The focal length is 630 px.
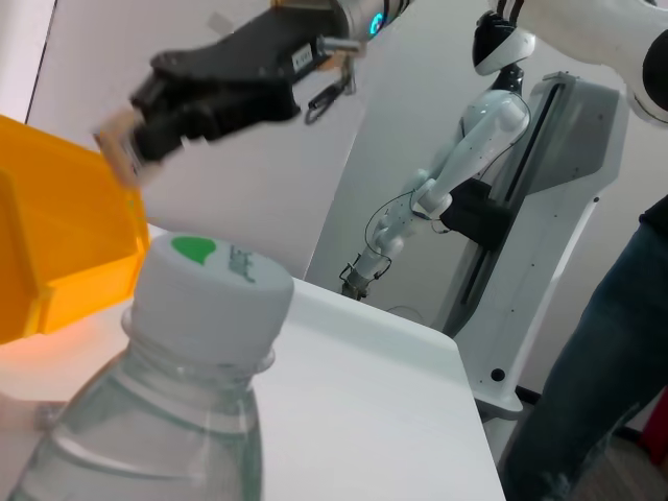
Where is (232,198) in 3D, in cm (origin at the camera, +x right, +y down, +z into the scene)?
(-12.6, -7.3, 84.3)

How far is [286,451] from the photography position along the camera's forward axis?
0.41 meters

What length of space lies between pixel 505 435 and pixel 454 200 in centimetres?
80.0

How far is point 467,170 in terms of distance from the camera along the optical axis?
74.78 inches

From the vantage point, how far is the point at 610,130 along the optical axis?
1885 millimetres

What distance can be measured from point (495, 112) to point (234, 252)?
184.2cm

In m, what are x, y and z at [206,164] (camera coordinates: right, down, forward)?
(-0.158, -0.117, 0.835)

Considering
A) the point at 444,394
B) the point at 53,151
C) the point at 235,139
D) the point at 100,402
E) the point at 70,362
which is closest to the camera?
the point at 100,402

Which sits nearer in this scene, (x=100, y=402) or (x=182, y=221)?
(x=100, y=402)

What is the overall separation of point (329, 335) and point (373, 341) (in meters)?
0.06

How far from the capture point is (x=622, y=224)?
2.72 metres

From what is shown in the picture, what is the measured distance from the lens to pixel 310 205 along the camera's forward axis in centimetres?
84.0

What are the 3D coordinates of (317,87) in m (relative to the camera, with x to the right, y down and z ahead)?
(-0.012, -0.210, 0.803)

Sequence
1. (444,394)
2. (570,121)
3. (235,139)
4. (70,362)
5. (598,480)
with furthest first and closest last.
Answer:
(598,480), (570,121), (235,139), (444,394), (70,362)

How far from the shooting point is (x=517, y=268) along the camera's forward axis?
2.02 m

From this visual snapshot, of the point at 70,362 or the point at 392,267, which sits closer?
the point at 70,362

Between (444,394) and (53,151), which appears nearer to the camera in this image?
(53,151)

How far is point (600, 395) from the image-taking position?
50.33 inches

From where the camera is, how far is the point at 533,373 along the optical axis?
289.9 centimetres

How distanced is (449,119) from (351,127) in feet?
6.00

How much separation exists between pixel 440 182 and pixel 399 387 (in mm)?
1409

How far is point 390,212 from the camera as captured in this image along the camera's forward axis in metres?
2.05

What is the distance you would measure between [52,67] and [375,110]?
6.092 feet
